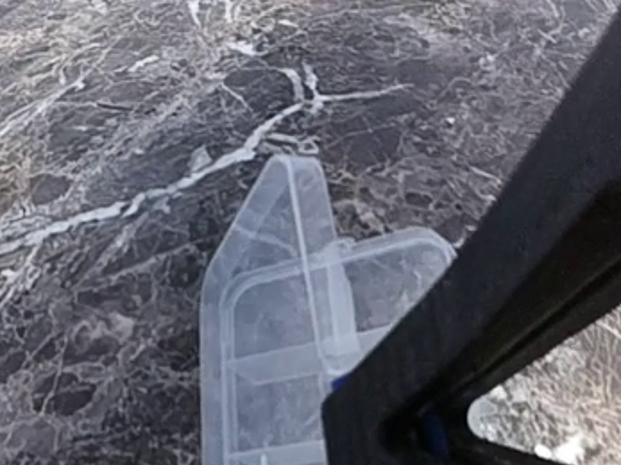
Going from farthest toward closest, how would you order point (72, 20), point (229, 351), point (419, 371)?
point (72, 20), point (229, 351), point (419, 371)

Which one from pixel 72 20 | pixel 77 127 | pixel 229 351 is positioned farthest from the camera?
pixel 72 20

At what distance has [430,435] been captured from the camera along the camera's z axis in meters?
0.08

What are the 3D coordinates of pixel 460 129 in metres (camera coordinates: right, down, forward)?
(0.065, -0.045, 0.259)

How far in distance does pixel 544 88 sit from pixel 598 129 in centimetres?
26.9

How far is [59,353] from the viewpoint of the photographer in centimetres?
17.8

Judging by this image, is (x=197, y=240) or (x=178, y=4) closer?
(x=197, y=240)

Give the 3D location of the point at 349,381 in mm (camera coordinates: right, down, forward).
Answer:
(6, 21, 83)

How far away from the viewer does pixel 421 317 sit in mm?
71

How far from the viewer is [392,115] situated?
260 millimetres

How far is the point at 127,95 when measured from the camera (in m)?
0.25

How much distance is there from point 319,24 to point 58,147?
142 mm

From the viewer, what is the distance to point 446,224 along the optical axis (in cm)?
22.5

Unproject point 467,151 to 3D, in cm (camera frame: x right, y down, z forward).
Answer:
(6.6, -3.5, 25.1)

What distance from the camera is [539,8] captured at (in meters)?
0.34

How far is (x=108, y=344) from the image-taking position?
18.2 cm

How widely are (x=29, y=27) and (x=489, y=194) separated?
9.23 inches

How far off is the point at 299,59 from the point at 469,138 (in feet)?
0.28

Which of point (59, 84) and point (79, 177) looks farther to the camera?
point (59, 84)

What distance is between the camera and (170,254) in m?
0.20

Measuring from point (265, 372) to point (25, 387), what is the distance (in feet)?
0.25

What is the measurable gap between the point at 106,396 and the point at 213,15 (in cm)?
20.0

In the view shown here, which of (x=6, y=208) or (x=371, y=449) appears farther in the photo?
(x=6, y=208)
